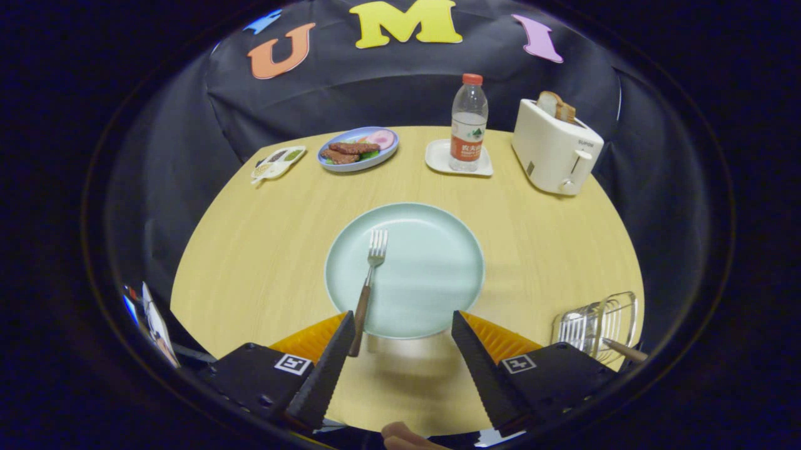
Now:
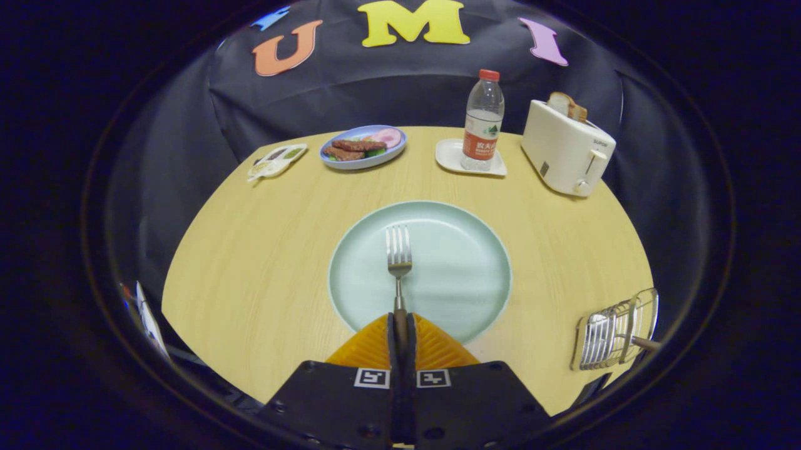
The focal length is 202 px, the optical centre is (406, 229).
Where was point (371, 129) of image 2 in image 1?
[366, 130]
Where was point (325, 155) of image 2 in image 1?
[323, 157]
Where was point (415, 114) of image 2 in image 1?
[410, 113]
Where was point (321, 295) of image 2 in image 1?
[319, 286]
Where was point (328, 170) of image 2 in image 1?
[325, 172]
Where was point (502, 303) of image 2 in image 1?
[471, 301]
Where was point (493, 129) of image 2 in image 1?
[477, 132]
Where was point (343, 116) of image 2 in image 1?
[341, 117]
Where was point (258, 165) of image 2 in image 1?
[260, 167]
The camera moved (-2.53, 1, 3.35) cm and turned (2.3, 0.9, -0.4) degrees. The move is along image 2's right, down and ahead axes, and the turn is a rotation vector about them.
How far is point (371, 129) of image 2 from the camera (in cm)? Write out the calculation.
In image 1: (366, 130)
Lens distortion: too large to triangulate
Estimated depth ≈ 47.8 cm
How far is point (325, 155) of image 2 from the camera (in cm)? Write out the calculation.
In image 1: (323, 157)
Lens distortion: too large to triangulate
Estimated depth ≈ 41.3 cm
